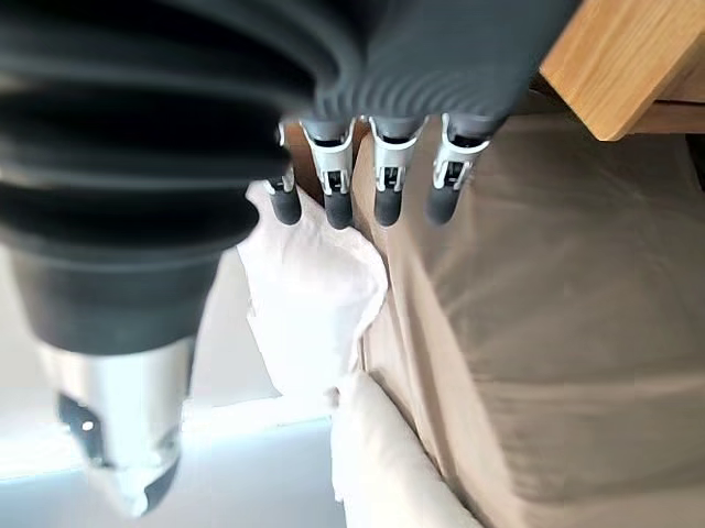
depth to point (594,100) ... 13.6 in
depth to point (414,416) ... 17.1 in
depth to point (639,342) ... 13.8 in
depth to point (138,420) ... 3.0 in
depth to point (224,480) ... 54.4 in
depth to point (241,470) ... 55.5 in
